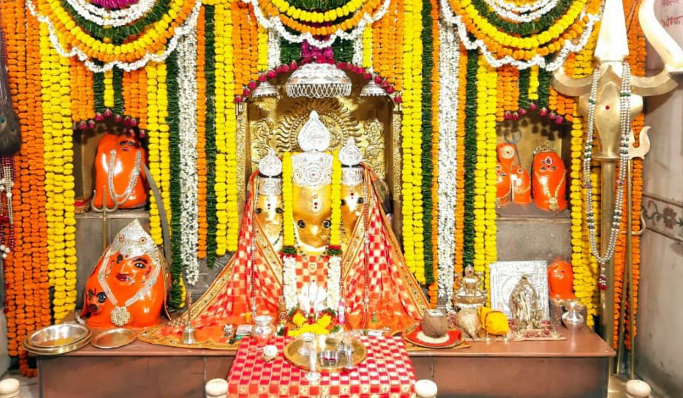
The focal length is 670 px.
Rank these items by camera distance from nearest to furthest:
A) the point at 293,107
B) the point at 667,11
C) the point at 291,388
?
the point at 291,388 → the point at 667,11 → the point at 293,107

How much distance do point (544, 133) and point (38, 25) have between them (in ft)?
15.2

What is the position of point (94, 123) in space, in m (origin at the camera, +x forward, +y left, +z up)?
(5.83, 2.17, 0.66)

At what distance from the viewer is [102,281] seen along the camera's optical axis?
5.52m

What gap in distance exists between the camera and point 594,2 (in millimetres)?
5483

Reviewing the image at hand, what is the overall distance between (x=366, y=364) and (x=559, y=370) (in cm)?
154

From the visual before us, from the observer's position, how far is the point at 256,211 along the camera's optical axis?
19.3 ft

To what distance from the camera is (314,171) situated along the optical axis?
579cm

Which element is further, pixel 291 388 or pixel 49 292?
pixel 49 292

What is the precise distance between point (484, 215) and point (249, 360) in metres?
2.38

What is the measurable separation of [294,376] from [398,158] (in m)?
2.21

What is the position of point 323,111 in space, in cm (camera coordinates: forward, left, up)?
(646, 18, 84)

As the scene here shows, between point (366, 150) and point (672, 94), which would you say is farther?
point (366, 150)

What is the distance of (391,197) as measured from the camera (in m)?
6.29

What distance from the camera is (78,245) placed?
19.5ft

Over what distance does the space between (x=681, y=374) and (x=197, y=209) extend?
4.14m

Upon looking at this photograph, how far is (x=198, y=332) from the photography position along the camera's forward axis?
5460mm

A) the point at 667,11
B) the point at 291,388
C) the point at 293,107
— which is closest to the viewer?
the point at 291,388

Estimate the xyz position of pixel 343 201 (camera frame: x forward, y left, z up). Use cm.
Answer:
(592, -1, -2)

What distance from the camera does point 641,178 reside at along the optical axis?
576cm

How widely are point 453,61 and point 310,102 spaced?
147cm

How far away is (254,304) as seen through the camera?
570cm

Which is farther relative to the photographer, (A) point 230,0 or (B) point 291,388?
(A) point 230,0
